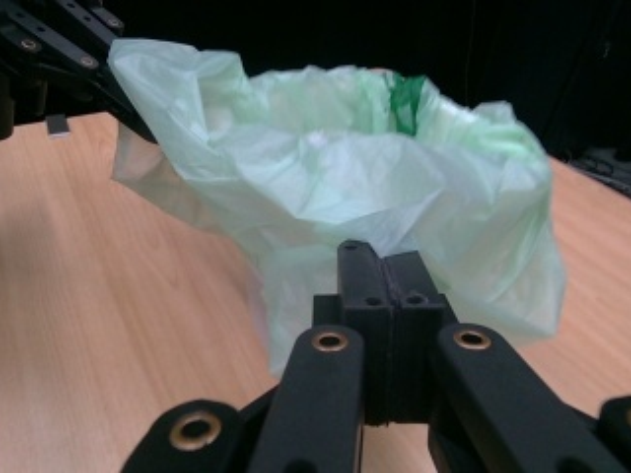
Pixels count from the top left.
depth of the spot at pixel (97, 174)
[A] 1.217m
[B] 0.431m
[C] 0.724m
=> [B]
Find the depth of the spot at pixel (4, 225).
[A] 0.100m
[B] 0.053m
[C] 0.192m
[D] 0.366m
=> [D]
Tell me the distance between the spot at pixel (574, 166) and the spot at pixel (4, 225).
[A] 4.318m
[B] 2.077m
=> [B]
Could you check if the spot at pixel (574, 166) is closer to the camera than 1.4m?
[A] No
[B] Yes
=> [A]
